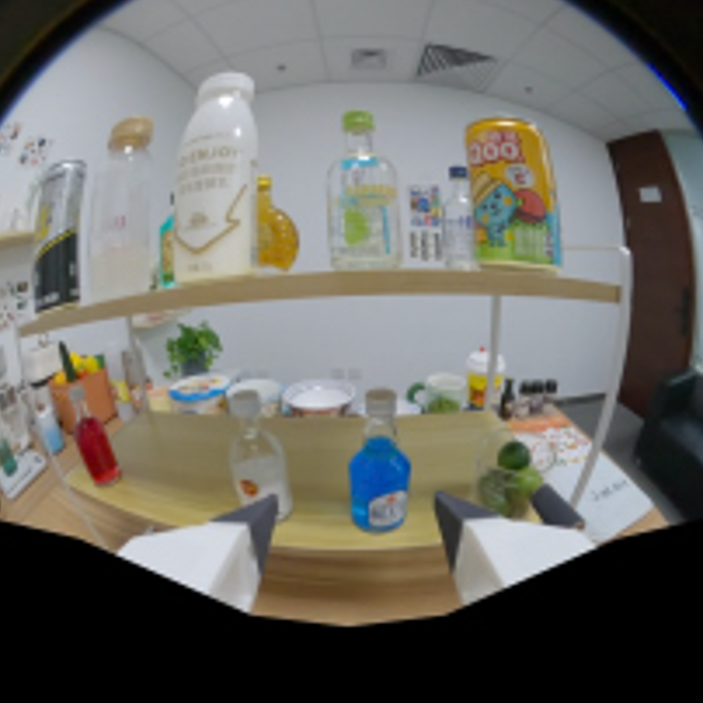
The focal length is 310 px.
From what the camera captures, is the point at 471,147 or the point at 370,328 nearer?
the point at 471,147

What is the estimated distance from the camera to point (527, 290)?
0.407 feet

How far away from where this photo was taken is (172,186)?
1402 mm

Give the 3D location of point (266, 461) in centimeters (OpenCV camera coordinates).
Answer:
(-5.4, 6.9, 17.8)

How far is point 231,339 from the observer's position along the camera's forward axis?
2.061 metres

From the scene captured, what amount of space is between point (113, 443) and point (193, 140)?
34.4cm

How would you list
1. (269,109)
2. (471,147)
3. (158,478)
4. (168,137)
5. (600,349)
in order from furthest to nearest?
(600,349) > (269,109) > (168,137) > (158,478) > (471,147)

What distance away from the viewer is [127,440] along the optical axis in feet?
0.942

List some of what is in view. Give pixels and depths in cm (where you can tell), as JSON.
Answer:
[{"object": "amber bottle", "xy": [273, 227], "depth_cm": 24.9}, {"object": "yellow carton", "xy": [513, 193], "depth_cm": 12.5}, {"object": "red bottle", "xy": [99, 450], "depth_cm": 19.4}, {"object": "clear bottle", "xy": [259, 468]}, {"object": "two-level wooden shelf", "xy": [332, 287], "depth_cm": 12.7}, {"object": "green label", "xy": [363, 193], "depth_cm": 13.5}]

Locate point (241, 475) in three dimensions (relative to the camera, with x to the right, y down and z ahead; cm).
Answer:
(-7.0, 8.0, 17.5)

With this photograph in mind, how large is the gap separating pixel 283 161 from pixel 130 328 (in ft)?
6.213

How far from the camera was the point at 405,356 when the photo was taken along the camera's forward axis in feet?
6.776

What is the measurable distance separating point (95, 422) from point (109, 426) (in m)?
0.592

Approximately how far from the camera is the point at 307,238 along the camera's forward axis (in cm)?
187.6

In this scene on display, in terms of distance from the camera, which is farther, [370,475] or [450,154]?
[450,154]

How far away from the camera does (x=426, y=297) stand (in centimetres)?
195.9

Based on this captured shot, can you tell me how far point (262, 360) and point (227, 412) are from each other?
4.998 feet

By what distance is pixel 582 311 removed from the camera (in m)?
1.940
